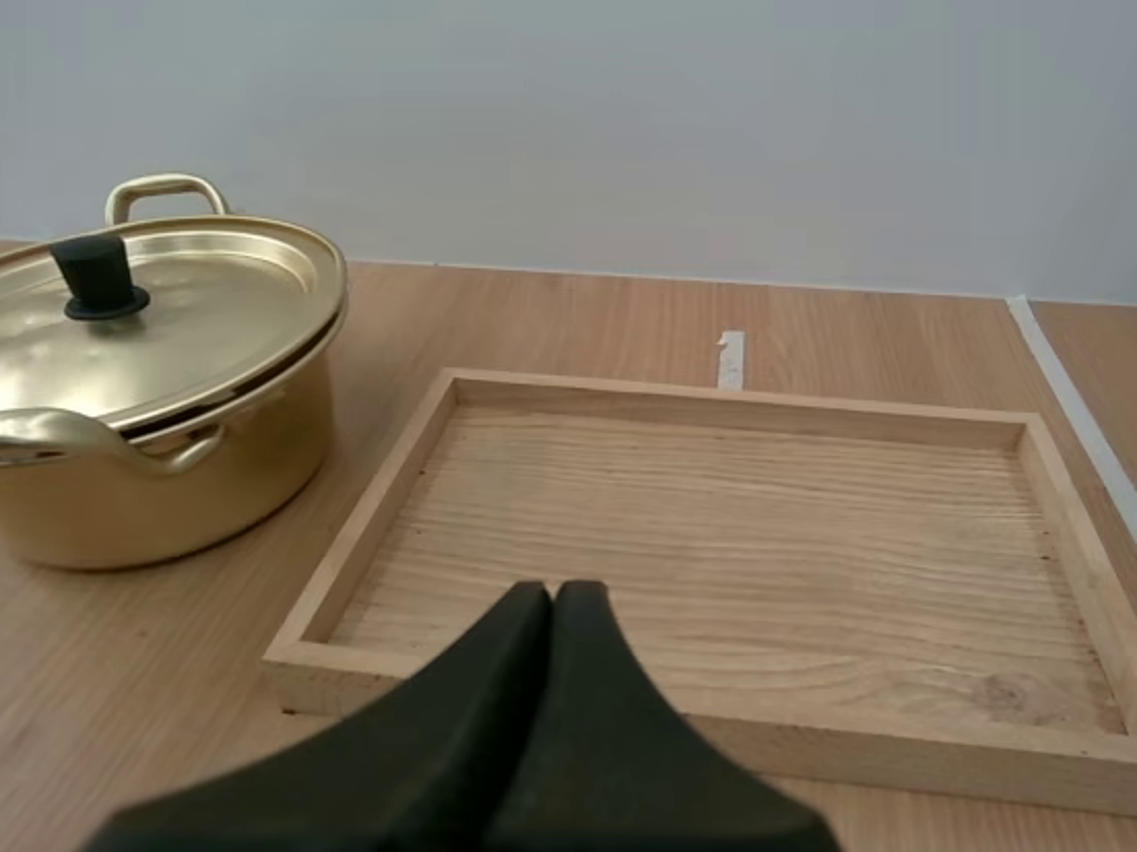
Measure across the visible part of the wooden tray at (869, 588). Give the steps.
Actual size ≈ 25.9 cm
Edges: (343, 530), (1136, 621)
Size in the image = √((1136 - 343)² + (621 - 530)²) = 798 px
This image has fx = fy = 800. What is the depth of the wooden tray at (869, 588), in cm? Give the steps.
Distance from the camera = focal length × actual size / size in the image = 800 × 25.9 / 798 = 26.0 cm
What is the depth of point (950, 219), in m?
0.446
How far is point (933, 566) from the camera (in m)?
0.285
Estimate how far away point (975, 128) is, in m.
0.416
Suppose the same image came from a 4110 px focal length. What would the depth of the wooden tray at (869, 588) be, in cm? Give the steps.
Distance from the camera = focal length × actual size / size in the image = 4110 × 25.9 / 798 = 133.4 cm
